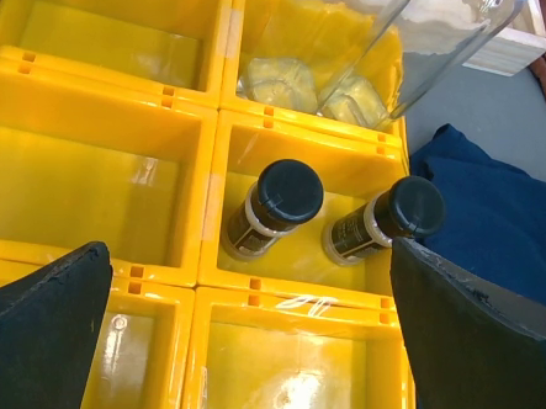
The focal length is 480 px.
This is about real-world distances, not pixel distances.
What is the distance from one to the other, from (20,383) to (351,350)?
12.58 inches

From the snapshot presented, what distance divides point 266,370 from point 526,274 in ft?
0.77

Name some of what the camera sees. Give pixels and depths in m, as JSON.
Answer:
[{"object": "yellow bins", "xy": [67, 176], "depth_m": 0.345}]

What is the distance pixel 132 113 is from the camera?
312 mm

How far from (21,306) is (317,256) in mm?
316

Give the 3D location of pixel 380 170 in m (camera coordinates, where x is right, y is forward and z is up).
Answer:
(0.082, 0.375, 0.026)

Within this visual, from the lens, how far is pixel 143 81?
30.8 cm

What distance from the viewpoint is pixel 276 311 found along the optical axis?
0.29 m

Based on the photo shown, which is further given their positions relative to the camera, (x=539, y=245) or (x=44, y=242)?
(x=539, y=245)

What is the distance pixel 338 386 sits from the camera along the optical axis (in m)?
0.37

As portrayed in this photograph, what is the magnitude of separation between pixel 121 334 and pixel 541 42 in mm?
497

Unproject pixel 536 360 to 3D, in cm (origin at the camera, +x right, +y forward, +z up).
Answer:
(3.9, 7.4, -2.3)

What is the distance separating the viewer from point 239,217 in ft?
1.08

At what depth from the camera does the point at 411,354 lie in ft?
0.43

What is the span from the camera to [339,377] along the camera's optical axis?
0.37 metres

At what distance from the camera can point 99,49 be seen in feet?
1.27

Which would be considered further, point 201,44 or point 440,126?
point 440,126

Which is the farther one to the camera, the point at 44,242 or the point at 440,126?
the point at 440,126
